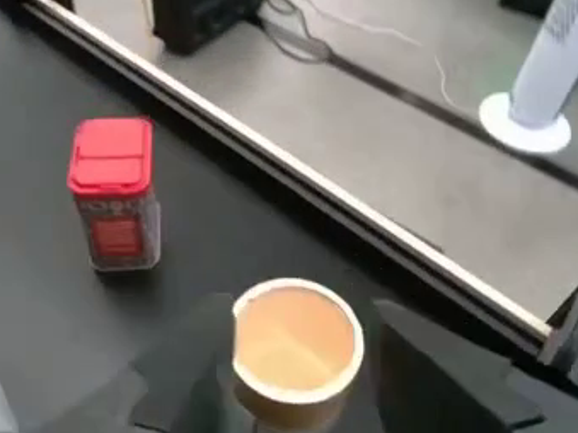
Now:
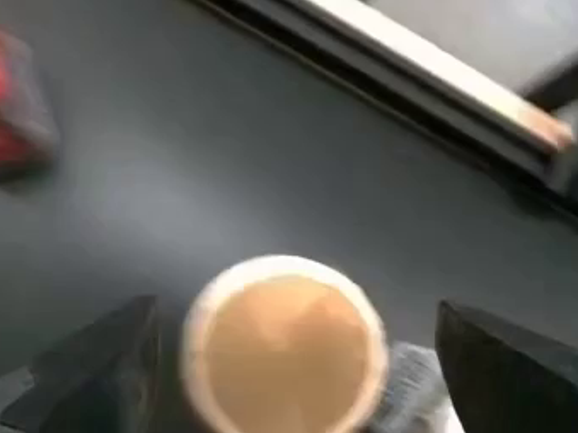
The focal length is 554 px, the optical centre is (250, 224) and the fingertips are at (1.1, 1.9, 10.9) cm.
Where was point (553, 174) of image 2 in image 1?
[543, 352]
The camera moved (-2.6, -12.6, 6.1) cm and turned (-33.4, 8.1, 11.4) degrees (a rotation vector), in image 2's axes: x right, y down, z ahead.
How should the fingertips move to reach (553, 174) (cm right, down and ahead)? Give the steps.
In image 1: (543, 352)
Lens distortion: small
With the camera's turn undone = (543, 352) rotated by (33.4, -8.1, -11.4) degrees = (450, -33)
Parallax in y = -33 - 174 = -207 px
Pixels from centre = -33 - 224 = -257 px
Depth = (focal length * move down - pixels from centre * move ahead) / parallax = (554 * (-12.6) - (-257) * 6.1) / (-207) = (-6980.4 - (-1567.7)) / (-207) = -5412.7 / (-207) = 26.1 cm
Right of the camera = (x - centre x) * depth / focal length = (553 - 250) * 26.1 / 554 = 14.3 cm
Down from the camera = (y - centre y) * depth / focal length = (174 - 224) * 26.1 / 554 = -2.4 cm
Offset = (right, down, depth) - fingertips = (14.3, -2.4, 26.1) - (1.1, 1.9, 10.9) = (13.2, -4.3, 15.2) cm
Between the fingers? no
